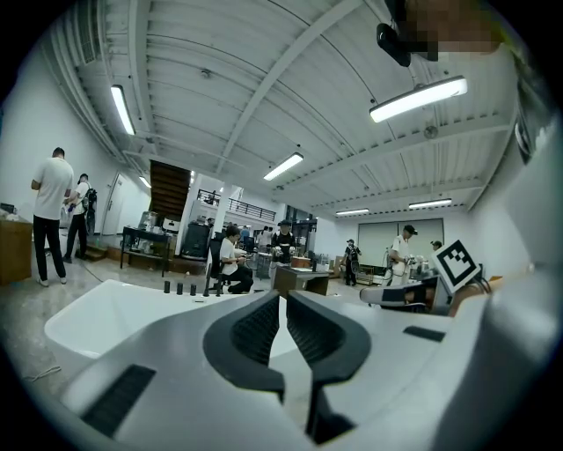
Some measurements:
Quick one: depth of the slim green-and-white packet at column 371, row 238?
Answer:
Not in view
For the spot at pixel column 211, row 166 and the spot at pixel column 216, row 140, which is farther from the camera?
Answer:
The spot at pixel column 211, row 166
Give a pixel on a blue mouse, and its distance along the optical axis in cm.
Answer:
Can't see any blue mouse
